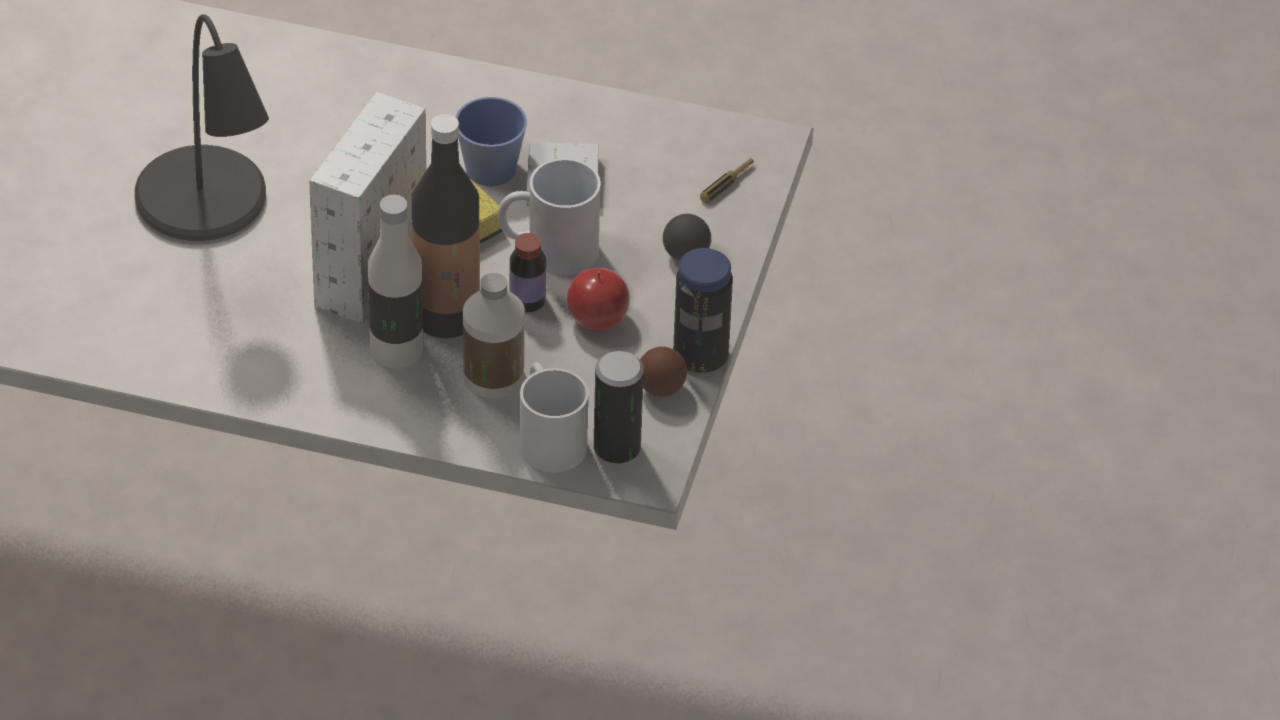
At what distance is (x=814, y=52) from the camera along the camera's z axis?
6705mm

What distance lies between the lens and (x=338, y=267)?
5.205m

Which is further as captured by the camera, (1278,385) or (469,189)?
(1278,385)

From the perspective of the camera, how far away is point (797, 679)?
5888 mm

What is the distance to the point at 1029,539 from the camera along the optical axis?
19.888 ft

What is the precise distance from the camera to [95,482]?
609.2cm

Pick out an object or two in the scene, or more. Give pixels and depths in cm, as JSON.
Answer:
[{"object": "ball", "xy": [685, 235], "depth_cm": 529.5}, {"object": "box", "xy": [356, 197], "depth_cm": 510.9}]

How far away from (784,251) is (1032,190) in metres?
0.378

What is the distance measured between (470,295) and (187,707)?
892mm

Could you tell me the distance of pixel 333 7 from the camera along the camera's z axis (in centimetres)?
674.7

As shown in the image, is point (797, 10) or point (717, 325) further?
point (797, 10)

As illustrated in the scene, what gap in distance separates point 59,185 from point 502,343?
2.055ft

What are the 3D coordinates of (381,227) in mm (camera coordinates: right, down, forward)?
(-285, -146, 5079)

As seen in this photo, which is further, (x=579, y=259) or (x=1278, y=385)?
(x=1278, y=385)

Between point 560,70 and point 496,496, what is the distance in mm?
833

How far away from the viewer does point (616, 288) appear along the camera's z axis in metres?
5.219

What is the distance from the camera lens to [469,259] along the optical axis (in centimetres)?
516.7

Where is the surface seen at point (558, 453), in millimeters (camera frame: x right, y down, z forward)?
(-90, 103, 5082)
